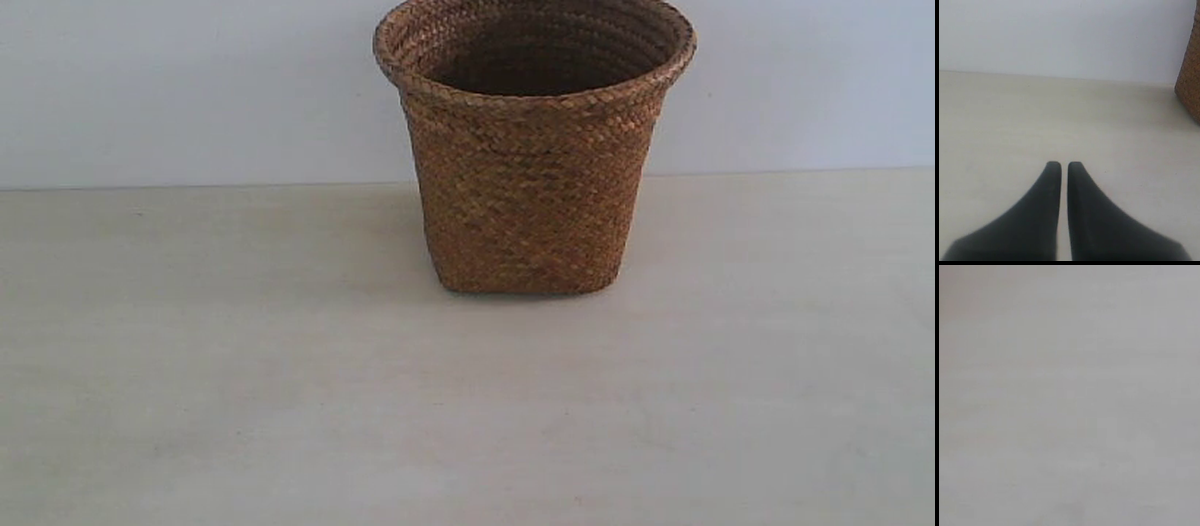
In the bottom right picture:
depth to the spot at 1183,265:
58 centimetres
the spot at 1109,475 observed depth:
36 centimetres
camera depth of the spot at 1149,383:
43 centimetres
the spot at 1072,275 vs the spot at 1173,499 closest:
The spot at 1173,499
3D distance between the spot at 1173,499 and the spot at 1149,383:
11 centimetres
